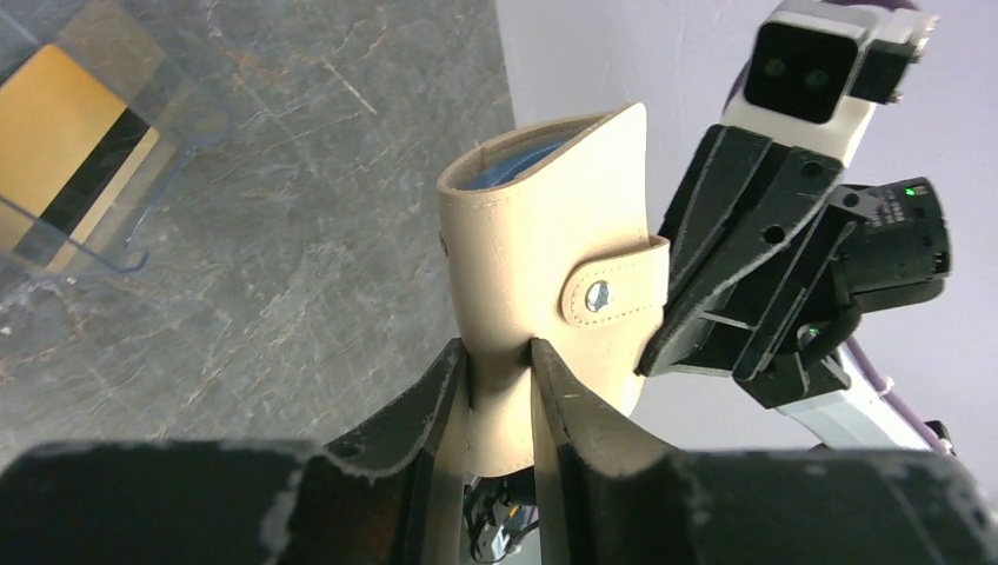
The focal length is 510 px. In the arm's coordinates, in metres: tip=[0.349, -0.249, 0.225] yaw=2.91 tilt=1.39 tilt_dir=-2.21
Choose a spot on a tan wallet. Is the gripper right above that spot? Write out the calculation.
Tan wallet: pixel (556, 256)
Where the gripper would land: (92, 372)
Error right in the image ≈ -0.012 m (measured in the arm's xy plane; from this camera angle, the point appears right of the landing spot)
Error up in the image ≈ 0.022 m
Image right, in the arm's axes = (cos(yaw), sin(yaw)) = (cos(2.91), sin(2.91)) = (-0.973, 0.230)
Image up, in the arm's axes = (-sin(yaw), cos(yaw)) = (-0.230, -0.973)
Move = error right × image right + error up × image up = -0.012 × (-0.973, 0.230) + 0.022 × (-0.230, -0.973) = (0.007, -0.024) m
Target = tip + move = (0.349, -0.249) + (0.007, -0.024) = (0.356, -0.273) m
Distance to move = √(0.007² + (-0.024)²) = 0.025 m
Lined up (within 0.02 m)? 0.025 ≥ 0.02, so no
